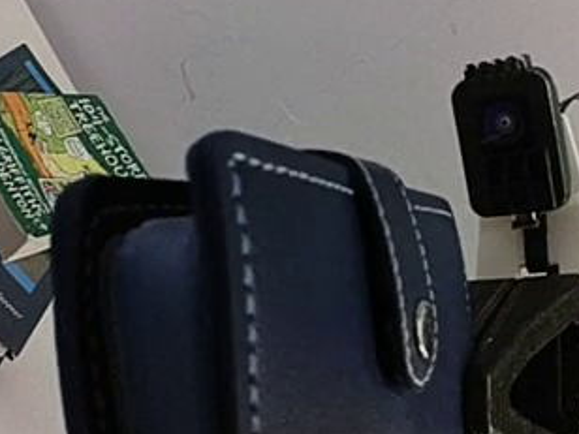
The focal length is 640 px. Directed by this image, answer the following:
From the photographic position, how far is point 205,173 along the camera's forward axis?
0.193ft

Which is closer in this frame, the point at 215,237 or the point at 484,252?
the point at 215,237

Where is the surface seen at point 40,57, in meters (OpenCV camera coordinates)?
(-0.284, -0.175, 0.671)

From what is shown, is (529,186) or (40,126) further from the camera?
(40,126)

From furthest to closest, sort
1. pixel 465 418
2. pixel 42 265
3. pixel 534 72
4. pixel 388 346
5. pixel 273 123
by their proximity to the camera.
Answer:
pixel 273 123
pixel 42 265
pixel 534 72
pixel 465 418
pixel 388 346

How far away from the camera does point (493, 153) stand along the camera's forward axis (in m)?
0.216

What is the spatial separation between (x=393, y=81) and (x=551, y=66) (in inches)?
6.55

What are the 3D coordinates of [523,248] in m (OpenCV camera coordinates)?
(0.087, 0.013, 0.227)

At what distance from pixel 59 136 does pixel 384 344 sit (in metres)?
0.486

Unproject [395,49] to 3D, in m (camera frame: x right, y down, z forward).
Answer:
(0.109, -0.173, 0.641)

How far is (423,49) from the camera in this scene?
24.96 inches

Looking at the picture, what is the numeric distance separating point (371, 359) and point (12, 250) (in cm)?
40.2

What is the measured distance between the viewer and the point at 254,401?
0.059 metres

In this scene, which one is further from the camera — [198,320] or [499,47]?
[499,47]

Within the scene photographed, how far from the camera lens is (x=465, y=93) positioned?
0.706 ft

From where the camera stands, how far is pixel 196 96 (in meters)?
0.704

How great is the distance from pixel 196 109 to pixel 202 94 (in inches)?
0.72

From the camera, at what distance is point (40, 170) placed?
18.82 inches

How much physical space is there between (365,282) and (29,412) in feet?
1.347

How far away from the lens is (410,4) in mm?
626

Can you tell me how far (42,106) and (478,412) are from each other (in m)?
0.480

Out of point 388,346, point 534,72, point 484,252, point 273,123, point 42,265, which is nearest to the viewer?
point 388,346

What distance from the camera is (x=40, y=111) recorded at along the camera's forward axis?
515 millimetres
